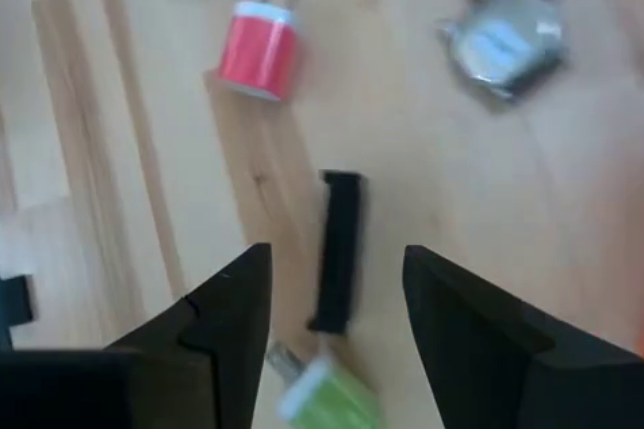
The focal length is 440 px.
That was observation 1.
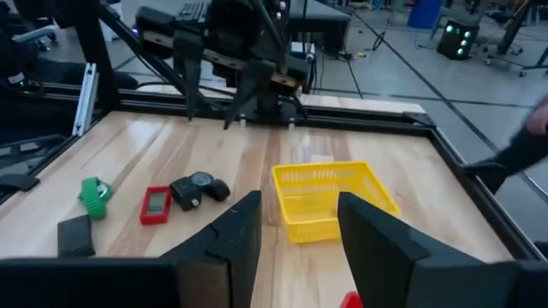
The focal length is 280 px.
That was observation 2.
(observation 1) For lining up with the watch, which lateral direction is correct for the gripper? right
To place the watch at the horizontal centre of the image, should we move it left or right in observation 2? right
